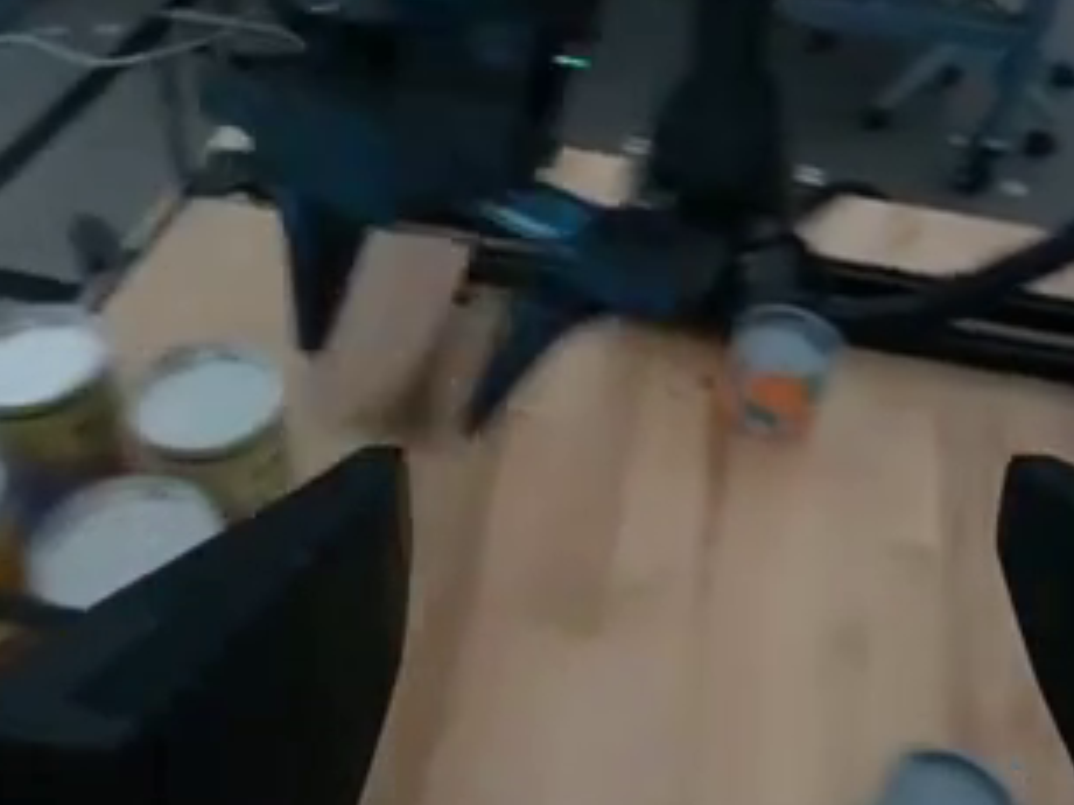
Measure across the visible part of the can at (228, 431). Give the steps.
True size ≈ 5.8 cm
Endpoints: (138, 439), (281, 427)
Size in the image = √((281 - 138)² + (439 - 427)²) = 144 px
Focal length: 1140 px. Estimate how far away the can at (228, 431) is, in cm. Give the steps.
Depth = focal length · true size / size in the image = 1140 · 5.8 / 144 = 45.9 cm
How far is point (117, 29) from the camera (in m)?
2.740
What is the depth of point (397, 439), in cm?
68.5
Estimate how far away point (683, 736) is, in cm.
55.5
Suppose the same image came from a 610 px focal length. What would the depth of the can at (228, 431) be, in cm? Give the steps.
Depth = focal length · true size / size in the image = 610 · 5.8 / 144 = 24.6 cm
